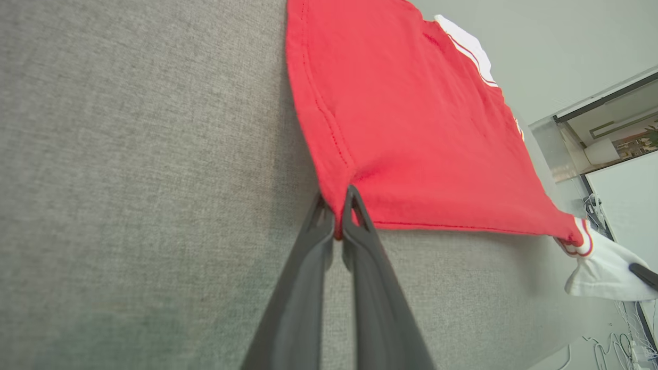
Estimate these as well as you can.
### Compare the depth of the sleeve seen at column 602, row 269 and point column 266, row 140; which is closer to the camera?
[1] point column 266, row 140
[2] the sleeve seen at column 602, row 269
1

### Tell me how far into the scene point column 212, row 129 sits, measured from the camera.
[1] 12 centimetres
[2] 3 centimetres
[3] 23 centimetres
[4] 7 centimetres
1

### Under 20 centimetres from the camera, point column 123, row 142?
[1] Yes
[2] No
1

